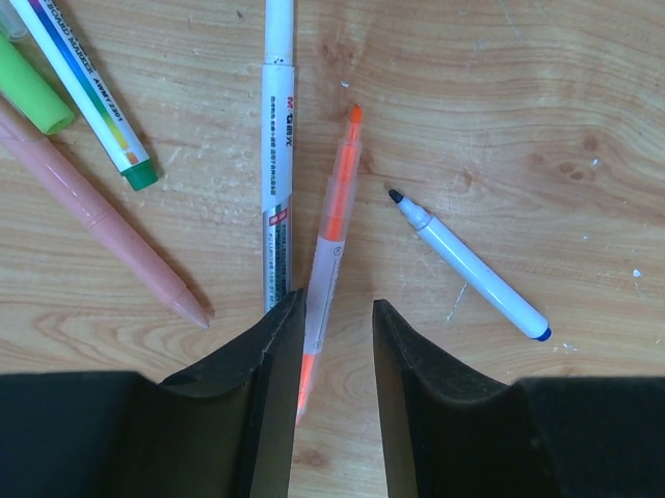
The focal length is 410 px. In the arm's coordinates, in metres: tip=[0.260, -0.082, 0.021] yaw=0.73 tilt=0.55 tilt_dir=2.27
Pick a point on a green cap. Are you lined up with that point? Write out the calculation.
Green cap: at (24, 87)
Where the gripper would land: (336, 296)
Error right in the picture ≈ -0.095 m
Error up in the picture ≈ 0.072 m
Picture right, in the arm's axes = (cos(yaw), sin(yaw)) = (cos(0.73), sin(0.73)) = (0.745, 0.667)
Picture up, in the arm's axes = (-sin(yaw), cos(yaw)) = (-0.667, 0.745)
Move = error right * picture right + error up * picture up = -0.095 * (0.745, 0.667) + 0.072 * (-0.667, 0.745) = (-0.119, -0.010) m
Goal = tip + move = (0.260, -0.082) + (-0.119, -0.010) = (0.141, -0.092) m
Distance to move = sqrt((-0.119)^2 + (-0.010)^2) = 0.119 m
Lined up (within 0.02 m)? 0.119 >= 0.02, so no
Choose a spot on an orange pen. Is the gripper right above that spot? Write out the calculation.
Orange pen: at (343, 184)
Where the gripper would land: (336, 296)
Error right in the picture ≈ 0.002 m
Error up in the picture ≈ 0.043 m
Picture right, in the arm's axes = (cos(yaw), sin(yaw)) = (cos(0.73), sin(0.73)) = (0.745, 0.667)
Picture up, in the arm's axes = (-sin(yaw), cos(yaw)) = (-0.667, 0.745)
Move = error right * picture right + error up * picture up = 0.002 * (0.745, 0.667) + 0.043 * (-0.667, 0.745) = (-0.027, 0.033) m
Goal = tip + move = (0.260, -0.082) + (-0.027, 0.033) = (0.233, -0.049) m
Distance to move = sqrt((-0.027)^2 + 0.033^2) = 0.043 m
Lined up (within 0.02 m)? 0.043 >= 0.02, so no
